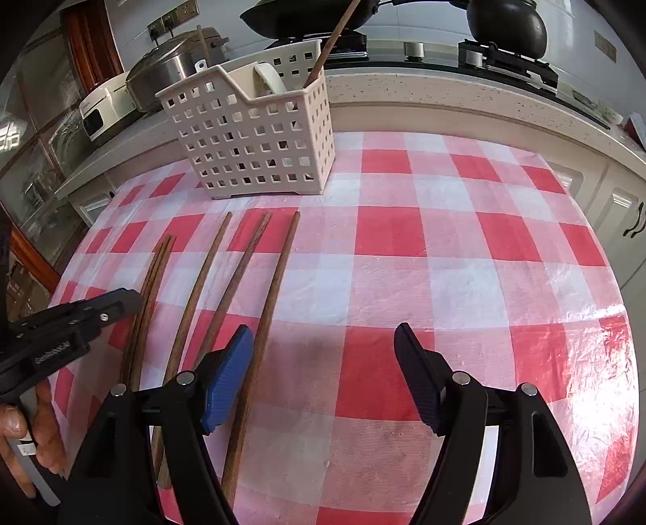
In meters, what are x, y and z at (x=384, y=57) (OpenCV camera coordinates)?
(0.112, -0.392, 0.331)

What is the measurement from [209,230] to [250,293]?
103mm

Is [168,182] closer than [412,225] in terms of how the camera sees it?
No

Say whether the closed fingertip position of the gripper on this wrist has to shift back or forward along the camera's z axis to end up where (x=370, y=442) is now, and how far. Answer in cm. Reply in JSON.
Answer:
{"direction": "back", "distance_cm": 1.9}

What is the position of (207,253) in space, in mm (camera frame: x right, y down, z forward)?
(-111, -13, 218)

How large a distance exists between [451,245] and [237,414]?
0.20m

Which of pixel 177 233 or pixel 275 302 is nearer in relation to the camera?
pixel 275 302

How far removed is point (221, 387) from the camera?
3.02 inches

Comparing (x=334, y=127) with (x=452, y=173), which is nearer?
(x=452, y=173)

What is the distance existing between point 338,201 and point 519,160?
0.914 ft

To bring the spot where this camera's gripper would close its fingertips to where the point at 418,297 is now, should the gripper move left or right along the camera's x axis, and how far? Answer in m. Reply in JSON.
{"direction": "right", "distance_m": 0.062}

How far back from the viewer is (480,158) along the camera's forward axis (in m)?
0.26

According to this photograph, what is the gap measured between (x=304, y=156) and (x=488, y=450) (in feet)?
0.85

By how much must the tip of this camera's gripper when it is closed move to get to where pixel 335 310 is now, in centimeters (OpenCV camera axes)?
(0.6, -0.8, 3.4)

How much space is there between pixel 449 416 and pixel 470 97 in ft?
1.12

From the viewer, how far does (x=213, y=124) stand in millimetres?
186

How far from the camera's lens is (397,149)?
0.28 m

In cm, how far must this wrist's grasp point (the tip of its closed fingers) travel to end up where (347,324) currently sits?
3.0

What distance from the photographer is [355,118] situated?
301 mm

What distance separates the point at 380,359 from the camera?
13.9cm

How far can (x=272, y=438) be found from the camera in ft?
0.39

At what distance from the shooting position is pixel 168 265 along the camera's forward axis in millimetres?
218

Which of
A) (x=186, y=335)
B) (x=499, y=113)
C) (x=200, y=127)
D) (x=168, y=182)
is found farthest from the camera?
(x=168, y=182)

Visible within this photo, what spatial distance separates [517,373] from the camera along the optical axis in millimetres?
112

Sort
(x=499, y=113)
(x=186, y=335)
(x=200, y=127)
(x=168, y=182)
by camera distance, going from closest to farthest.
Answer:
(x=186, y=335) < (x=200, y=127) < (x=499, y=113) < (x=168, y=182)

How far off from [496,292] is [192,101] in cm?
29.7

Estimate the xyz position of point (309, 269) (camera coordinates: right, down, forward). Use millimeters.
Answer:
(-11, 2, 187)
